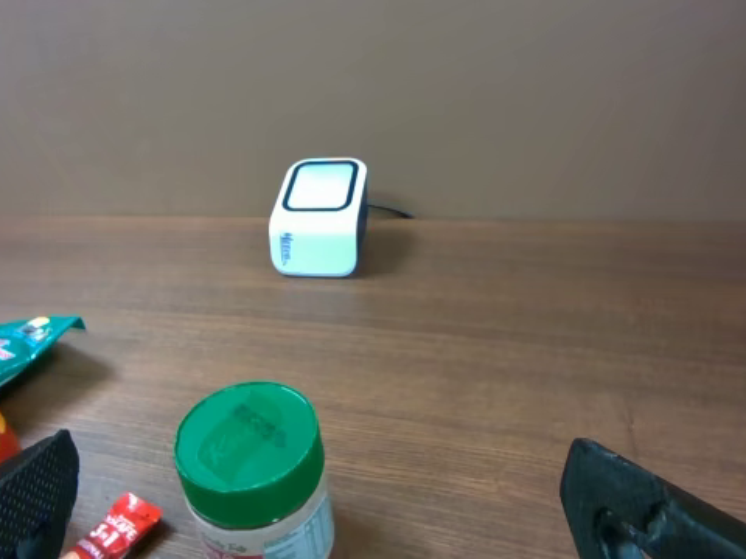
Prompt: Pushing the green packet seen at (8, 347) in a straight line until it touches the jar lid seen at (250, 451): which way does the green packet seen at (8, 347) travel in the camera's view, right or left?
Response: right

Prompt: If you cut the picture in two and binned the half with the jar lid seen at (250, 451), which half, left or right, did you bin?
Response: left

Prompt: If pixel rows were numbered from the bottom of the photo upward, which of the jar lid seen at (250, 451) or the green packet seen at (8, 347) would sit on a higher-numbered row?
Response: the green packet

